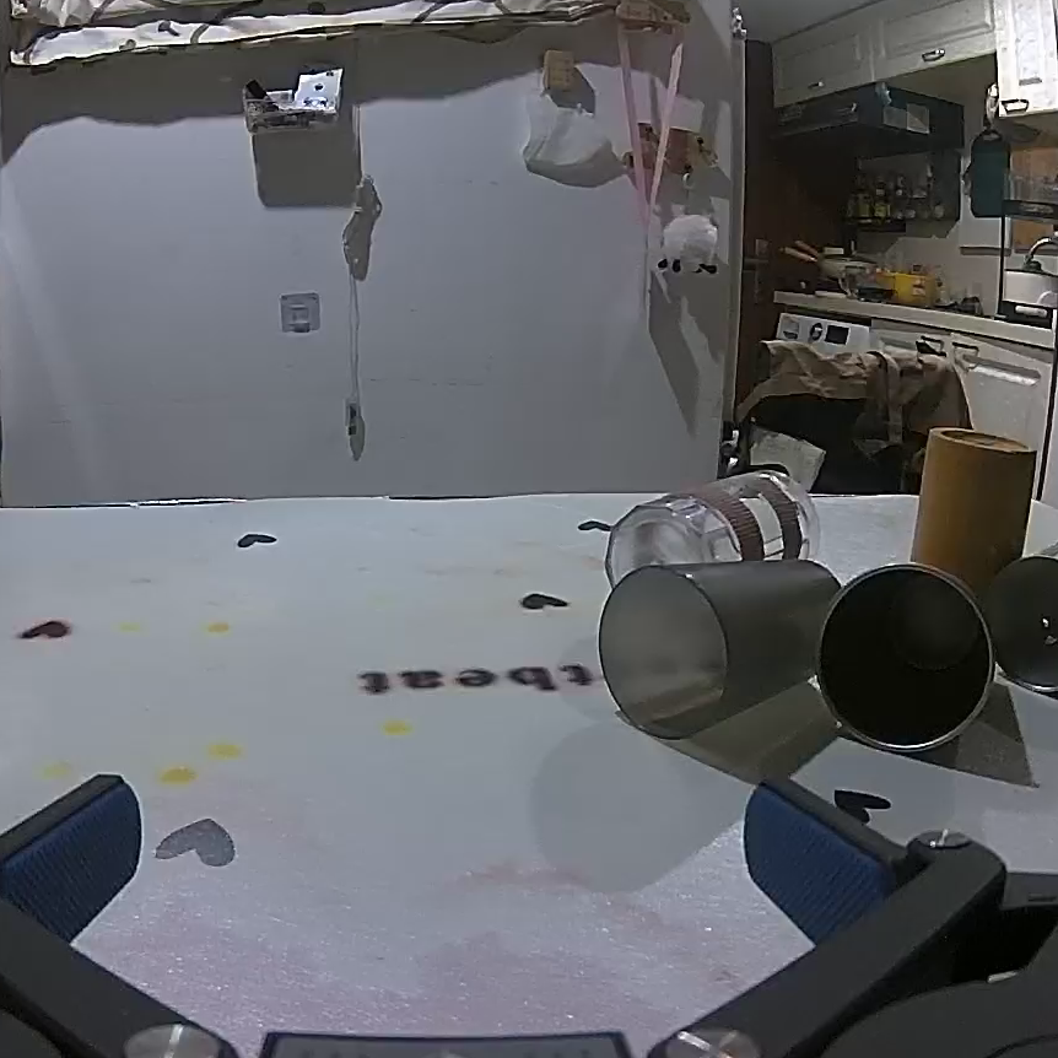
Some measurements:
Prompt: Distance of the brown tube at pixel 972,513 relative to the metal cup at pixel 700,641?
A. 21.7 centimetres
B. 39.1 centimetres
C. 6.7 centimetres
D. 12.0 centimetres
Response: A. 21.7 centimetres

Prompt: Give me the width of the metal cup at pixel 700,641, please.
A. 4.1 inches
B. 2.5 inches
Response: B. 2.5 inches

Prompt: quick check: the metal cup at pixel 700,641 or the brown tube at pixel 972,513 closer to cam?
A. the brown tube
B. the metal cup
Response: B. the metal cup

